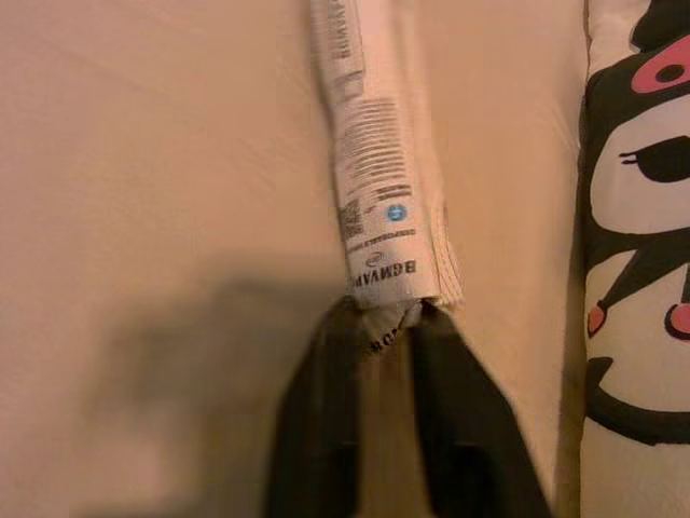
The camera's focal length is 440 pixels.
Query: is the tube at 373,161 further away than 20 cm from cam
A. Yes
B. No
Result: B. No
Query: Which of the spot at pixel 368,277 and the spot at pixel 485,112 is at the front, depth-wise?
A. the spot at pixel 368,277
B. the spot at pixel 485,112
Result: A. the spot at pixel 368,277
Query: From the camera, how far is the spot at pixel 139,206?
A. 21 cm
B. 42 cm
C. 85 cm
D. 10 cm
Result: D. 10 cm
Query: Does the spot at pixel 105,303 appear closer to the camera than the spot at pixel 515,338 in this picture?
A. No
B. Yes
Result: B. Yes
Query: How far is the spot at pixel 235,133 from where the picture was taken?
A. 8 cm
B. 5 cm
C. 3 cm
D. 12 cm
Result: D. 12 cm
